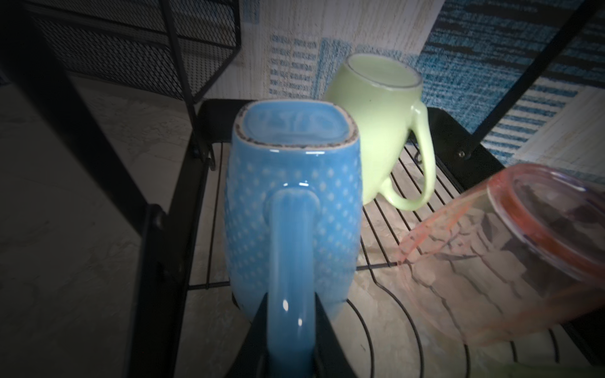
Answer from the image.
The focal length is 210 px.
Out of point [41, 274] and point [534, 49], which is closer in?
Point [41, 274].

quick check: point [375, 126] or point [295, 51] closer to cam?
Point [375, 126].

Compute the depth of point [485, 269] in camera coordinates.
0.112 m.

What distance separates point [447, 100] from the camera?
0.300 m.

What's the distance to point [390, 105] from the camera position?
0.134 m.

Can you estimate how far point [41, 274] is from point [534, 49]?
0.532 m.

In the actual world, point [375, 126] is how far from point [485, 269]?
0.095 m.

